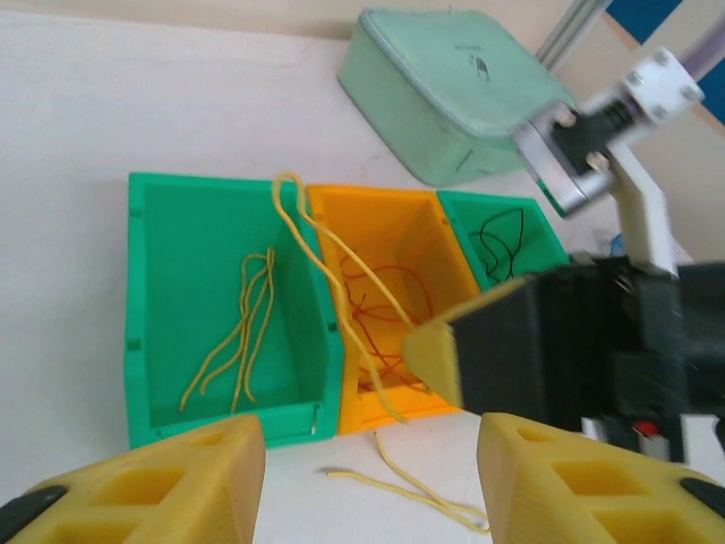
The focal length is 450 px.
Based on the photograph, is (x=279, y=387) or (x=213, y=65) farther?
(x=213, y=65)

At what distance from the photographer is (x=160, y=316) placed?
1.052ft

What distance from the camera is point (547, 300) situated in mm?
163

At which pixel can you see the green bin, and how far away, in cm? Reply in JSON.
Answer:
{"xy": [142, 317], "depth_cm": 24.1}

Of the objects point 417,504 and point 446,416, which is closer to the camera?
point 417,504

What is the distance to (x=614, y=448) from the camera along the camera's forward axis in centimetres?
7.3

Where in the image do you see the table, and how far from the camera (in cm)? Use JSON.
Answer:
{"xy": [136, 113], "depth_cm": 42.2}

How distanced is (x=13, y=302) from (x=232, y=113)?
0.27 metres

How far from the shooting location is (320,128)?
1.667 feet

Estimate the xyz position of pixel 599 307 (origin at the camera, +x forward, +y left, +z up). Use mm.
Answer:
(156, -84, -13)

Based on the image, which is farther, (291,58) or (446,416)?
(291,58)

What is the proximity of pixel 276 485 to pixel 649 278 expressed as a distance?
0.25 m

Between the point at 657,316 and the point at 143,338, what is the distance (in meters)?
0.23

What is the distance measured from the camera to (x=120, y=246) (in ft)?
1.12

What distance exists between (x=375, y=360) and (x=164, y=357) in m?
0.16

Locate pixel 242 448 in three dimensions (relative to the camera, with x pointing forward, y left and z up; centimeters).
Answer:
(8.1, 2.2, -3.2)

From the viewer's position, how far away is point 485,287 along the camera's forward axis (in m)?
0.34

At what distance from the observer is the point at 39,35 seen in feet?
1.42

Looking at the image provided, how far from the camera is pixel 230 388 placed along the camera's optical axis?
0.31 metres
